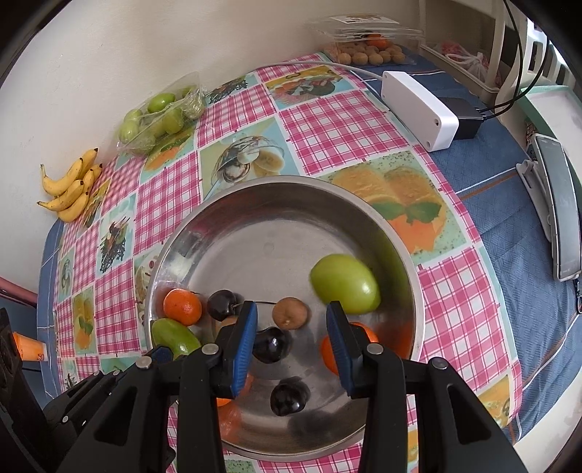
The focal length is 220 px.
[request] How far is the surface at (305, 273) away from the surface at (331, 156)? In cm, please. Round it. Say it as you would aloud.
[reply] Thirteen centimetres
[request] Report the point-to-point distance between the surface at (233, 351) and the surface at (147, 121). In cm, please. Round it. Say it as you would aloud.
[reply] Forty-two centimetres
[request] I need to know: is the surface at (331, 156) nearer the camera than the surface at (326, 262) is? Return a boolean.
[reply] False
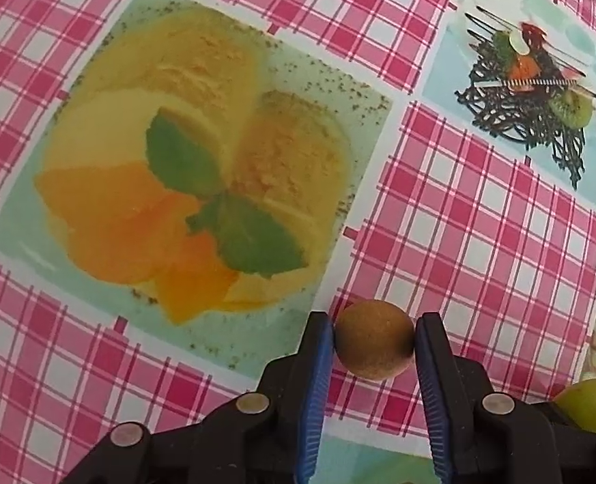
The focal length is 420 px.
[request] How far is the surface at (224, 225) away from the surface at (587, 405)? In cm, please. Round it. Say it as you would aloud.
[reply] Fifteen centimetres
[request] Report the point-to-point distance between the surface at (501, 27) and the surface at (164, 150). In cm, please. Round it. Say it as you would aloud.
[reply] Seventeen centimetres
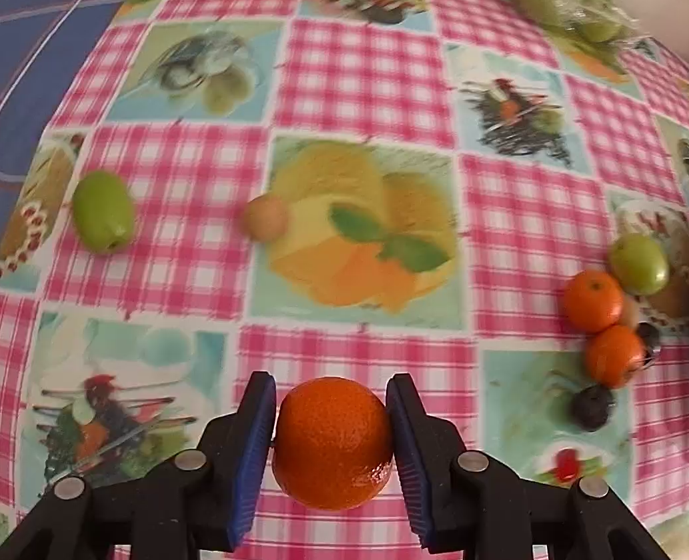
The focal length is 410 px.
[request] How far is the surface at (157, 192) away from the surface at (81, 472)? In cm, please. Round it. Say it as you would aloud.
[reply] Seventeen centimetres
[request] Report the point-to-point distance between the surface at (93, 265) and the surface at (159, 386). In cm, please. Round it. Say it as you would aloud.
[reply] Eight centimetres
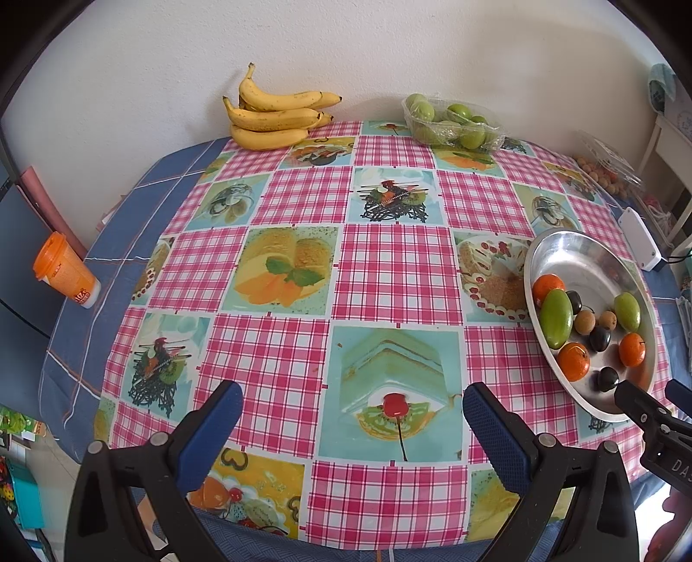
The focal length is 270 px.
[request] How far is the surface at (342, 298) away from the surface at (517, 292)? In cm, please. Round it. Say it as you would aloud.
[reply] Nineteen centimetres
[request] Report the point-to-point distance between the surface at (196, 387) and the surface at (238, 191). In cm, please. Round it. Say it as you would aloud.
[reply] Thirty centimetres
